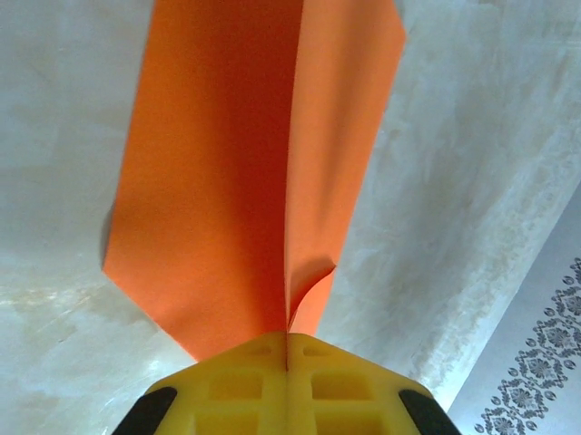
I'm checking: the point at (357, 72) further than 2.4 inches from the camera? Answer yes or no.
yes
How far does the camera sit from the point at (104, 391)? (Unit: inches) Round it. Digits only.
5
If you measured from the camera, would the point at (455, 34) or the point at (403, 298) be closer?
point at (455, 34)
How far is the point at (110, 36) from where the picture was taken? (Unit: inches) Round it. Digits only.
3
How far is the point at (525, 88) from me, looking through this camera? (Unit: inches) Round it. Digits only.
10
